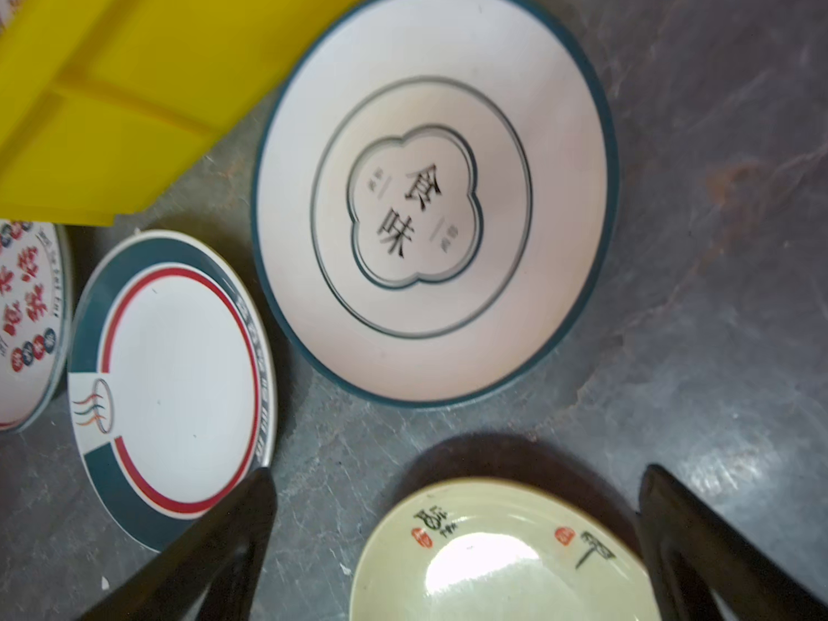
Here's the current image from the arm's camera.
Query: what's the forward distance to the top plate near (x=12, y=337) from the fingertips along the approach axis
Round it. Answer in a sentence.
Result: Moving straight along its axis, the tool tip reaches the level of the top plate near (x=12, y=337) after 19 centimeters.
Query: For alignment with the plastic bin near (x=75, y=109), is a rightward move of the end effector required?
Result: No.
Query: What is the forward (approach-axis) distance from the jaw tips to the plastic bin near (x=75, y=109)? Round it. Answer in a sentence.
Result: The gripper's remaining advance to be level with the plastic bin near (x=75, y=109) is 12 centimeters.
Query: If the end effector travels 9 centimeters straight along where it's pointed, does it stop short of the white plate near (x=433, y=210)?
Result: Yes.
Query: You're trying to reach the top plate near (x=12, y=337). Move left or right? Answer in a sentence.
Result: Measured against the claw, the top plate near (x=12, y=337) lies left.
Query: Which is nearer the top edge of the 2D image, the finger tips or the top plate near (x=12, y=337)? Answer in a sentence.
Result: The top plate near (x=12, y=337) is closer to the top edge than the finger tips.
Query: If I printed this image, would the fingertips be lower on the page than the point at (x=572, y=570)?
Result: No.
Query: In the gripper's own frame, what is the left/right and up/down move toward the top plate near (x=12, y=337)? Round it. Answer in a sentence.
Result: The in-plane displacement from the gripper axis to the top plate near (x=12, y=337) amounts to 36 centimeters left and 9 centimeters down.
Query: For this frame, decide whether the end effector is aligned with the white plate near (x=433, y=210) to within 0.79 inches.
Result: No.
